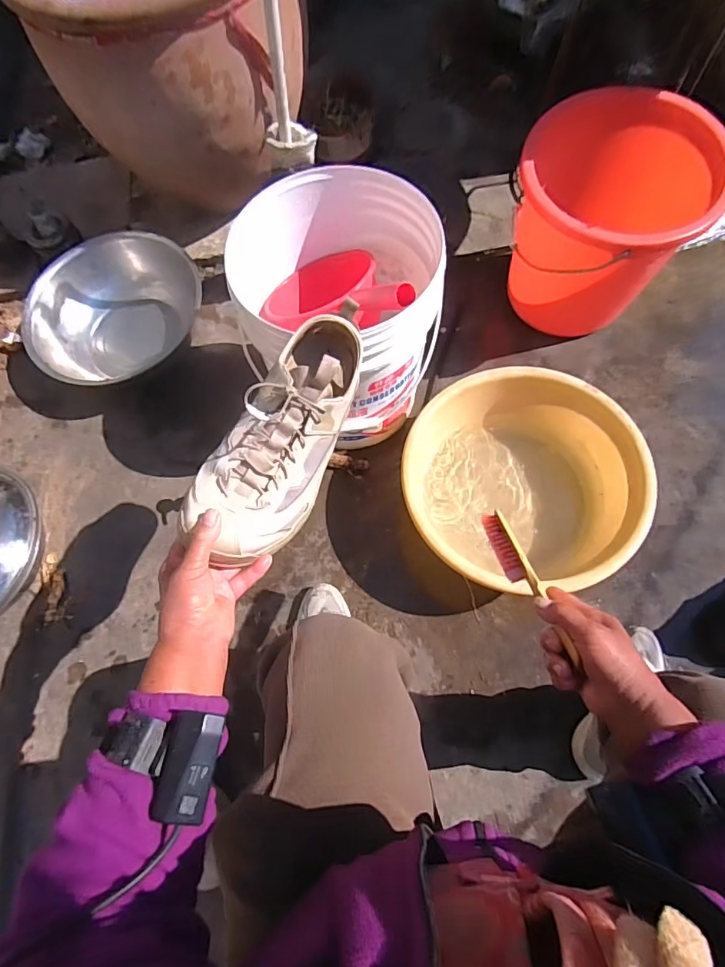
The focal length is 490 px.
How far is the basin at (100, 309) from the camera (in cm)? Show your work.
Opposite edges: (23, 305), (201, 305)
Real span parallel to the image plane ≈ 40.7 cm
Span in pixels = 201 - 23 = 178 px
Depth = focal length · real span / span in pixels = 490 · 40.7 / 178 = 112.0 cm
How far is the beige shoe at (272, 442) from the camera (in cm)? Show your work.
Opposite edges: (355, 326), (211, 563)
Real span parallel to the image plane ≈ 27.1 cm
Span in pixels = √((355 - 211)² + (563 - 326)²) = 277 px
Depth = focal length · real span / span in pixels = 490 · 27.1 / 277 = 47.9 cm
